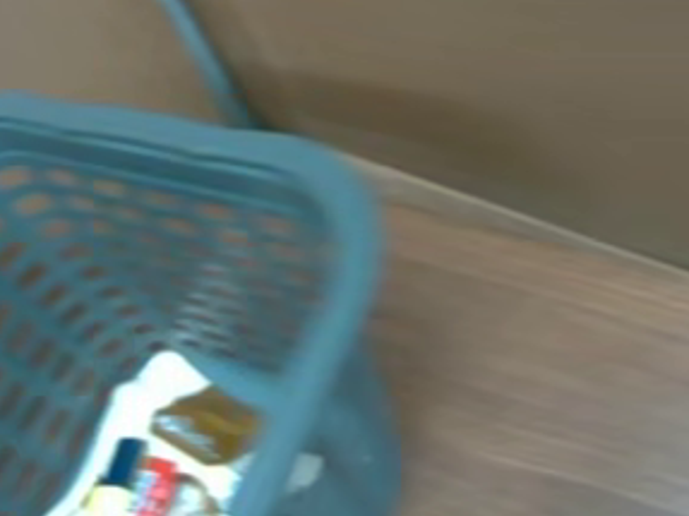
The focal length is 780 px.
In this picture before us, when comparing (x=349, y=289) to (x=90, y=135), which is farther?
(x=90, y=135)

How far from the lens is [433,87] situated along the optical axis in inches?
21.27

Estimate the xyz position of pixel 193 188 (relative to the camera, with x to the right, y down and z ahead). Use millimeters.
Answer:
(-73, -35, 390)

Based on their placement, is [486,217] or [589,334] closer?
[589,334]

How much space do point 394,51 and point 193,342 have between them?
0.848 feet

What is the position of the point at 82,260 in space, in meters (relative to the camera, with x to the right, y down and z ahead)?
(-0.167, 0.001, 0.516)

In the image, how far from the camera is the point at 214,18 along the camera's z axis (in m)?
0.611

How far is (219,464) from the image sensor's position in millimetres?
555

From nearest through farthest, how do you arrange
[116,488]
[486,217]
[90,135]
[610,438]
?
[90,135]
[610,438]
[116,488]
[486,217]

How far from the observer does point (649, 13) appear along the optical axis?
0.390 m

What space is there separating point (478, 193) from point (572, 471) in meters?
0.231

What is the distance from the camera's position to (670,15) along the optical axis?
38.5 centimetres

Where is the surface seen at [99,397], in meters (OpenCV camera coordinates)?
(-0.178, 0.101, 0.592)

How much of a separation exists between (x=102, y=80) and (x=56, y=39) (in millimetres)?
57

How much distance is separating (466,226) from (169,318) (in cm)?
24.3

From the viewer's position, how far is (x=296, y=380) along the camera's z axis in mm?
305

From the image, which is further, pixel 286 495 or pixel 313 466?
pixel 313 466

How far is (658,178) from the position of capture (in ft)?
1.634

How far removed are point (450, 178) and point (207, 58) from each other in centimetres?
23.6

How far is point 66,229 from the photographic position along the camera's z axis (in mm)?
491

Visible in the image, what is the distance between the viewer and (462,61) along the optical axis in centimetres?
50.2

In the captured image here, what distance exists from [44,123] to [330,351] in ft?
0.657

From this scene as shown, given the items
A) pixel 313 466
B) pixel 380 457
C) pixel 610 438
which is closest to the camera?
pixel 313 466
